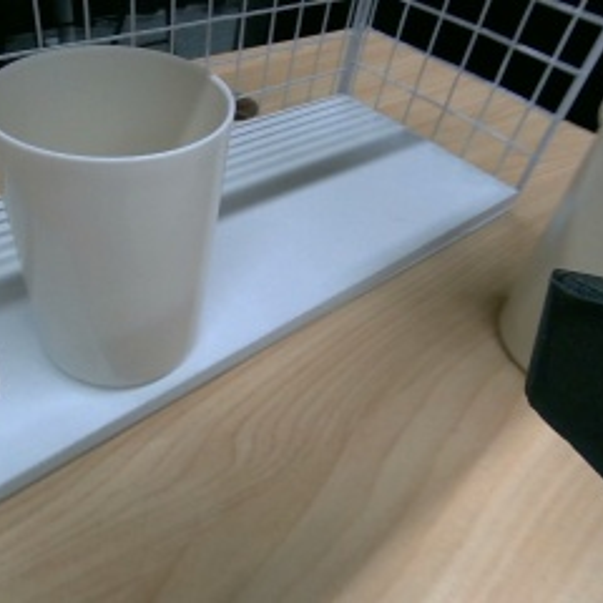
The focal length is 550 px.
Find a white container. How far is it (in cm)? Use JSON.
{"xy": [104, 116], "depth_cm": 19.2}
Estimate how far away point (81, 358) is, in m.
0.194
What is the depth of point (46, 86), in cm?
17.7
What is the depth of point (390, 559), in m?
0.189
